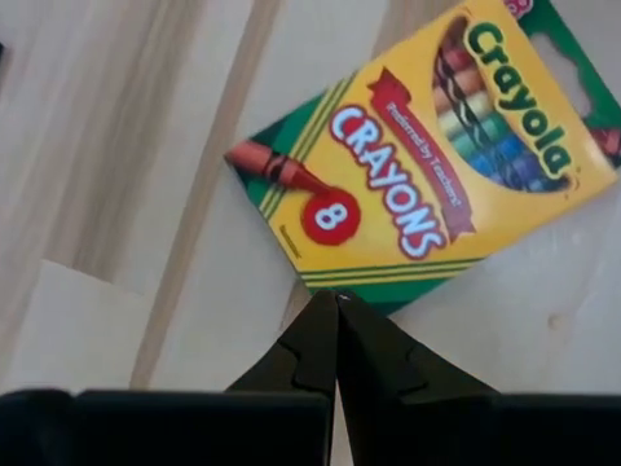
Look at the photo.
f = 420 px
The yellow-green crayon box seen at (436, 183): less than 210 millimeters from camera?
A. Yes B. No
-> A
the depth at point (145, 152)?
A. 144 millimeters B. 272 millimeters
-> A
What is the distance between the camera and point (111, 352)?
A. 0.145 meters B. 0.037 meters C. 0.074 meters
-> A
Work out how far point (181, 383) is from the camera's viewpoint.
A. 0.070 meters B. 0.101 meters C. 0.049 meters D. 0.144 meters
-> D
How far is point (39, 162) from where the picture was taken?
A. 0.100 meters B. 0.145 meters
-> B
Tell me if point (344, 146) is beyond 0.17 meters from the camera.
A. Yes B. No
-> B
